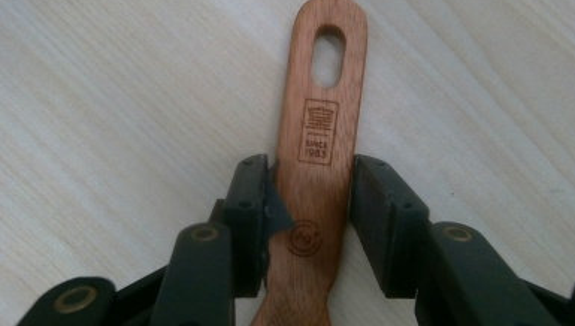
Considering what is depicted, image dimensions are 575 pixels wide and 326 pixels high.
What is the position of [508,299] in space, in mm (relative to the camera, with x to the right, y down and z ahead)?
(34, 21, 51)

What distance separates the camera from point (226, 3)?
112 millimetres

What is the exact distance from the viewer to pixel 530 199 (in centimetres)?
11.6

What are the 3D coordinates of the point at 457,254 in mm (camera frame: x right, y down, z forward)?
(32, 17, 61)

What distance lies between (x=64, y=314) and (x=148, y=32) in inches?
3.69

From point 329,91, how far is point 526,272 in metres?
0.095

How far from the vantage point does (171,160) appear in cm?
11.3

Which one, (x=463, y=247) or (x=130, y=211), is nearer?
(x=463, y=247)

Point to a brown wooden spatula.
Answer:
(324,97)

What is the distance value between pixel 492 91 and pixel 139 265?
0.455 feet

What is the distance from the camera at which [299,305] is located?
89mm

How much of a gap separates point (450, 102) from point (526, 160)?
34mm

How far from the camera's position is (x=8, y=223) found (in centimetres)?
11.4

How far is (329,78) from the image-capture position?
11.3cm

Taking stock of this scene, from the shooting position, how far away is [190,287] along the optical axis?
0.053 meters

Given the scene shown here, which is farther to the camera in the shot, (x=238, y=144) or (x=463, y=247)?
(x=238, y=144)

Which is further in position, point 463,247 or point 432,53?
point 432,53

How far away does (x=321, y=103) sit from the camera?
0.344 ft
